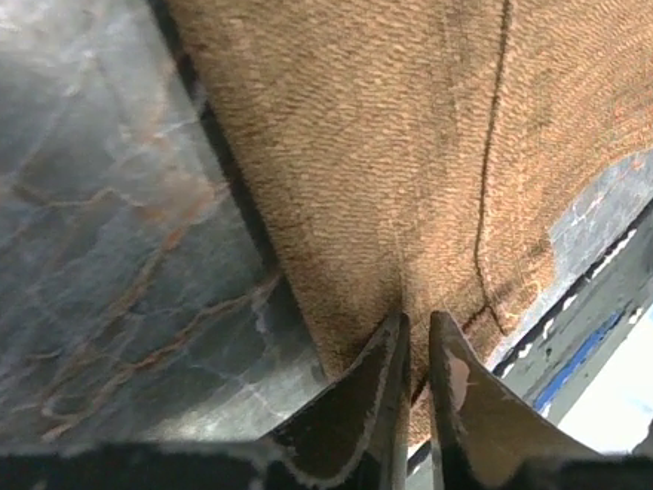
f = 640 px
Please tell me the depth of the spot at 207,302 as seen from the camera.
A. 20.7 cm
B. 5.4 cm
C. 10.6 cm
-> C
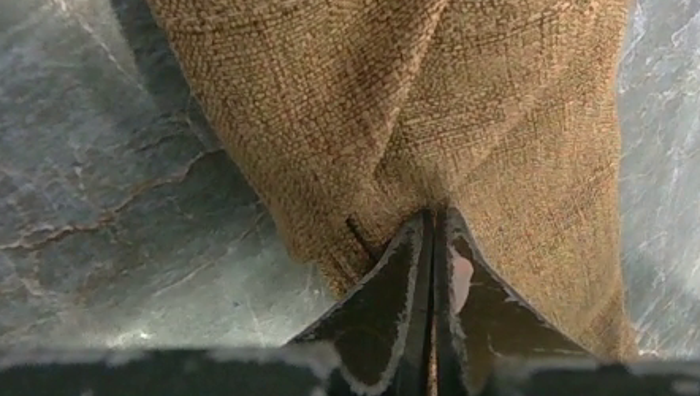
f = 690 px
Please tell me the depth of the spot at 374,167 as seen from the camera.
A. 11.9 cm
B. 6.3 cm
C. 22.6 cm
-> A
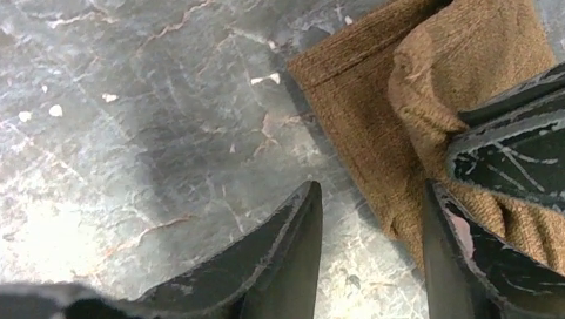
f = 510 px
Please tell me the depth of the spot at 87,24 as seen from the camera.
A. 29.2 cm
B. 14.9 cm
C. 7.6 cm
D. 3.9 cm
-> B
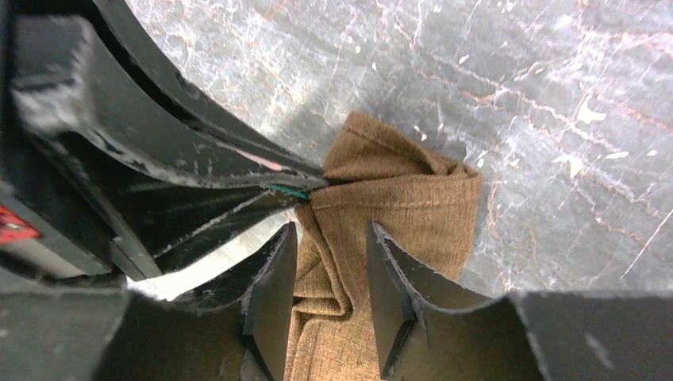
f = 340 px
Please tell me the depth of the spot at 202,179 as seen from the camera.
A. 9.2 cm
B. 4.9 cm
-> A
